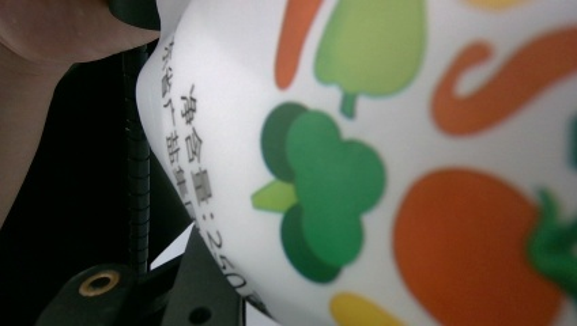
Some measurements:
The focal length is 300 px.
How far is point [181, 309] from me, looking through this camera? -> 6.1 cm
